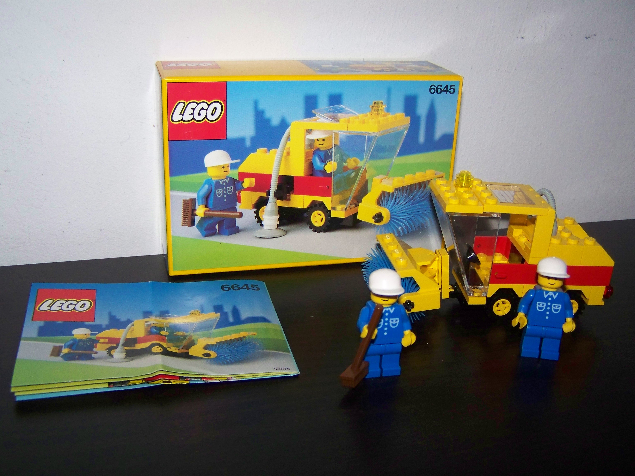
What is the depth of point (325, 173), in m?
0.327
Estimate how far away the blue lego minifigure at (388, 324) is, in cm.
25.6
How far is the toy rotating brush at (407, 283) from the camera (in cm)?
31.3
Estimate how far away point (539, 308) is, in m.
0.272
